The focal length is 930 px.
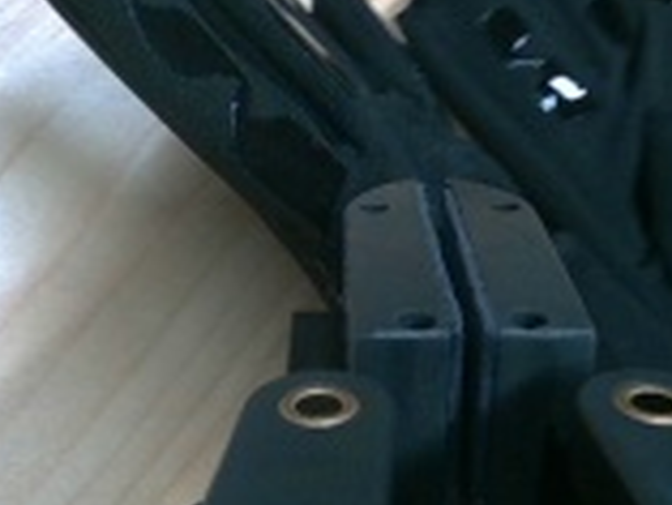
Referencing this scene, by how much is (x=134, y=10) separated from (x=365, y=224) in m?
0.059

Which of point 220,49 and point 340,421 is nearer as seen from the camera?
point 340,421

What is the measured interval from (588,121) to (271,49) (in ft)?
0.297

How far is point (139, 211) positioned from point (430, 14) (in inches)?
3.30

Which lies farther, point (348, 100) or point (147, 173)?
point (147, 173)

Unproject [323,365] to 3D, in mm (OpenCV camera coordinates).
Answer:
(-1, 12, 95)

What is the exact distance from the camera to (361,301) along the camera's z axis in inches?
3.49

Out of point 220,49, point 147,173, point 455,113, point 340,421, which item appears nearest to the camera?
point 340,421

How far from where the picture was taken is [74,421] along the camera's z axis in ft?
0.489

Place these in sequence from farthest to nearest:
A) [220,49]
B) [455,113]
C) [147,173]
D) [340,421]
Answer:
1. [455,113]
2. [147,173]
3. [220,49]
4. [340,421]

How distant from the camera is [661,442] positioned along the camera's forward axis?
2.71 inches

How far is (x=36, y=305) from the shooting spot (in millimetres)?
155

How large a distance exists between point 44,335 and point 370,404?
93 mm

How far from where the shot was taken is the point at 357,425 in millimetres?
74

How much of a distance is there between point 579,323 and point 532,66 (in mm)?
138

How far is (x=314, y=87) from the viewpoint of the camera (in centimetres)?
15.2

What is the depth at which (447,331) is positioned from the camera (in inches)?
3.24

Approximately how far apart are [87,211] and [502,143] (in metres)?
0.088

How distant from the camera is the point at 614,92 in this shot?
216mm

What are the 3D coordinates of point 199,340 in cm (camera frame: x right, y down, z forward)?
(-2.4, 1.5, 16.3)

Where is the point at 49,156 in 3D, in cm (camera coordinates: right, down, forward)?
(-5.1, -1.7, 16.8)

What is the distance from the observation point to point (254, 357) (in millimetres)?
165

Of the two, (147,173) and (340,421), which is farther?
(147,173)
